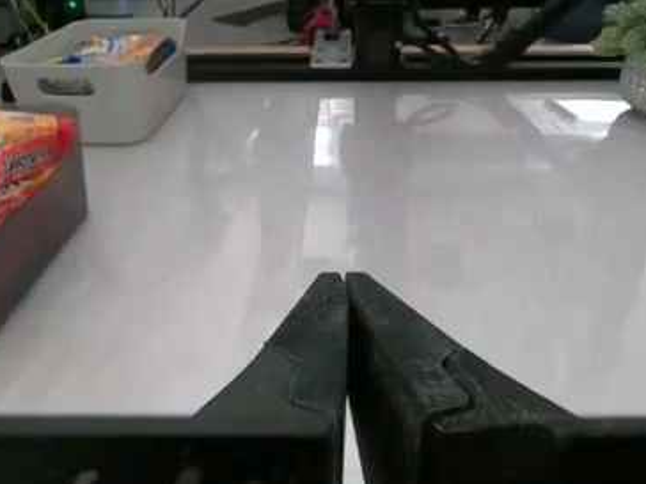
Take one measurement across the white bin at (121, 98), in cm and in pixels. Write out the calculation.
Actual size ≈ 18.4 cm
Opposite edges: (7, 80), (185, 80)
Apparent size = 185 − 7 = 178 px
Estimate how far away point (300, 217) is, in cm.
42.9
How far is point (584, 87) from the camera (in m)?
0.652
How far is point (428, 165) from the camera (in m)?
0.495
